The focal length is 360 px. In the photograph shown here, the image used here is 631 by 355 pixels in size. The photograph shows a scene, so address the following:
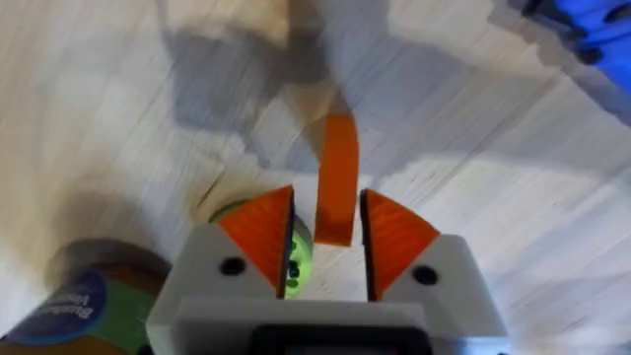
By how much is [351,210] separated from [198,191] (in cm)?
13.2

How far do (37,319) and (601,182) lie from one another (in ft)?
1.356

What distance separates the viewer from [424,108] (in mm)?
236

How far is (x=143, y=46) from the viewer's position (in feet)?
0.722

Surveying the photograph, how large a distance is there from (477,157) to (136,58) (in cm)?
23.4

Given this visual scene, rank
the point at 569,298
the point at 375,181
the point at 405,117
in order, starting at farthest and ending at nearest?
the point at 569,298
the point at 375,181
the point at 405,117

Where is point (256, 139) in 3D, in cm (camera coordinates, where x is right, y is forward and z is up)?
(-4.4, 25.0, 2.3)

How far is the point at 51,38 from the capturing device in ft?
0.719

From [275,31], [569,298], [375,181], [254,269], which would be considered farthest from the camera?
[569,298]

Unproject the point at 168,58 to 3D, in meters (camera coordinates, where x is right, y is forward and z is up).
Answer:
(-0.094, 0.224, 0.071)

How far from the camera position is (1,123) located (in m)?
0.248

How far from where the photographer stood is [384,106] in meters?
0.236

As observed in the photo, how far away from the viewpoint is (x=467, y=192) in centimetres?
26.8

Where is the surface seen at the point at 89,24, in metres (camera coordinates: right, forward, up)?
(-0.138, 0.215, 0.088)

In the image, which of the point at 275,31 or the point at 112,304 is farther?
the point at 112,304

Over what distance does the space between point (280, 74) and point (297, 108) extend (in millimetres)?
25

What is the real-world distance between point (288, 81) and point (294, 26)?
0.033 metres

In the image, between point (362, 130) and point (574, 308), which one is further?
point (574, 308)

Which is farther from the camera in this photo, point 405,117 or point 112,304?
point 112,304

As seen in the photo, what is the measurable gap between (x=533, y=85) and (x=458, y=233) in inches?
4.80

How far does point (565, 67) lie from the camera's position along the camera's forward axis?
0.221 metres

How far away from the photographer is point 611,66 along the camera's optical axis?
19.0cm

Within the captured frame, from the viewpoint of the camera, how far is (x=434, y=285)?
4.73 inches
